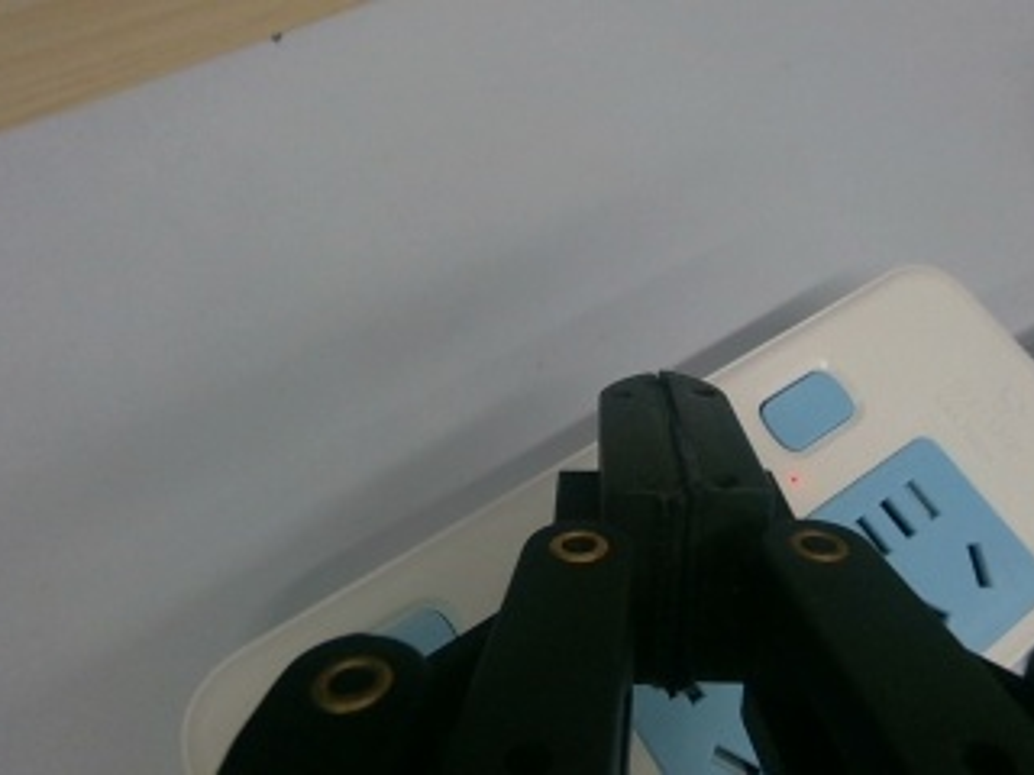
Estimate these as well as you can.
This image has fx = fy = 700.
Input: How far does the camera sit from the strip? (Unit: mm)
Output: 134
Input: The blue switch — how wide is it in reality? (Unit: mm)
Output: 11
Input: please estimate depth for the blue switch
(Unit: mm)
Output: 132
